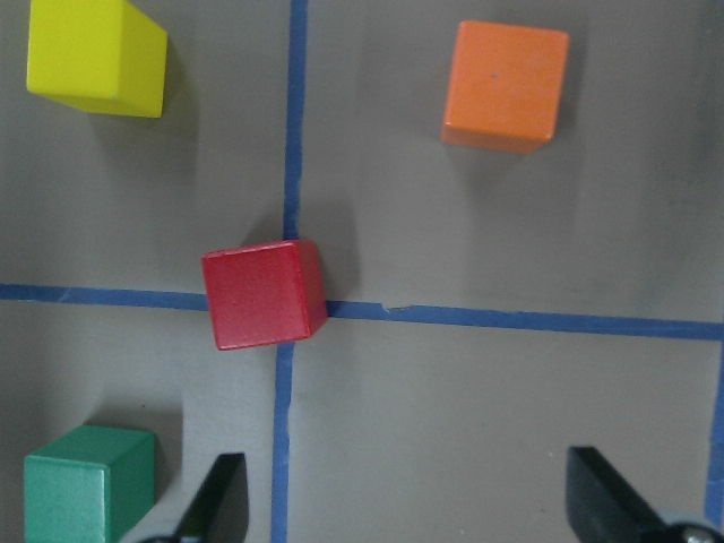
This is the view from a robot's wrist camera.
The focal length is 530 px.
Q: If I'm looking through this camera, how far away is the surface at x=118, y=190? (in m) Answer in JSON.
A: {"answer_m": 0.311}
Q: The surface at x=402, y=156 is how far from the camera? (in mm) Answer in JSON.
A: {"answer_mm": 294}
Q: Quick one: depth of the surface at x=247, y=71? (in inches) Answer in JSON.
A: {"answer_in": 11.7}
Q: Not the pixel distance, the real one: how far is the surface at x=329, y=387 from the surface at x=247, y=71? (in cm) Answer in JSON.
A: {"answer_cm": 18.7}
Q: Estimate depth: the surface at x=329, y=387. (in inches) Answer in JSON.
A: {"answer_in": 12.1}
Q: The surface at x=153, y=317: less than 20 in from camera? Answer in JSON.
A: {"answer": true}
